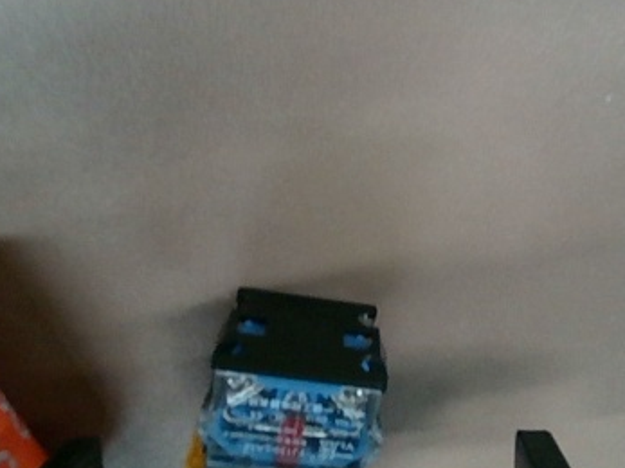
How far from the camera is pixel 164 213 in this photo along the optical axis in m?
0.152

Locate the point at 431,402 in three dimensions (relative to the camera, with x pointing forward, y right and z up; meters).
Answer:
(0.174, 0.030, -0.042)

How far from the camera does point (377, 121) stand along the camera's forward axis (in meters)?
0.140

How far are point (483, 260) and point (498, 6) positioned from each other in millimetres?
56

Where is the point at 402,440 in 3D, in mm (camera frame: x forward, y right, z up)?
(181, 23, -52)

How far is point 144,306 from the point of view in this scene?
0.164 meters

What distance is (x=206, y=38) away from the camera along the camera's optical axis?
13.3 centimetres

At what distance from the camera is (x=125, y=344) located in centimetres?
17.0

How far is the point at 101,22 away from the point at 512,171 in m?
0.087

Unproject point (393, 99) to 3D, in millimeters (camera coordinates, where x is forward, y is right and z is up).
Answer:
(137, 16, 27)

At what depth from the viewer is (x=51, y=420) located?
0.182 metres

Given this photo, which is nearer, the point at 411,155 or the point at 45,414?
the point at 411,155

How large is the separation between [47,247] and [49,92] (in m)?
0.036

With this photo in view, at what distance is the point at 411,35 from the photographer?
0.131m

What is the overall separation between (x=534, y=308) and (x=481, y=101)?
0.052 meters

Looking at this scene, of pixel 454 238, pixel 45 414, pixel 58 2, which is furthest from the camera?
pixel 45 414

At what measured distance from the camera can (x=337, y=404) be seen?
14.0cm

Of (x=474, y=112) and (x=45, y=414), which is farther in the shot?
(x=45, y=414)

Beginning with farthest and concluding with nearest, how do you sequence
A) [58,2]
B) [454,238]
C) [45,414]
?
[45,414] > [454,238] > [58,2]

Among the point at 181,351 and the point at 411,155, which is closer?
the point at 411,155

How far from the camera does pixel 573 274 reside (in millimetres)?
155

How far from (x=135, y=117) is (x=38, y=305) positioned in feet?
0.175

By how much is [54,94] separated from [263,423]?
77 millimetres
